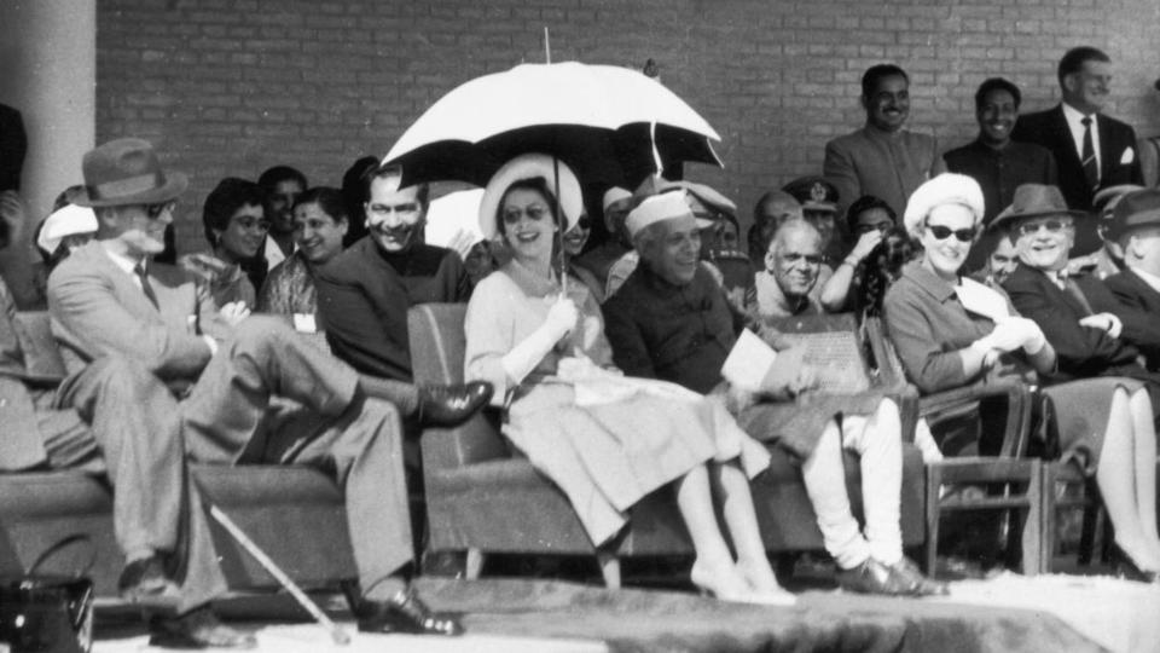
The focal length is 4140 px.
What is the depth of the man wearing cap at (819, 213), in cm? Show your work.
Opposite edges: (793, 179), (842, 258)
Real size ≈ 41.1 cm
Size in the image = √((842 - 793)² + (258 - 179)²) = 93 px
Distance from the camera = focal length · real size / size in the image = 4140 · 41.1 / 93 = 1829.6 cm
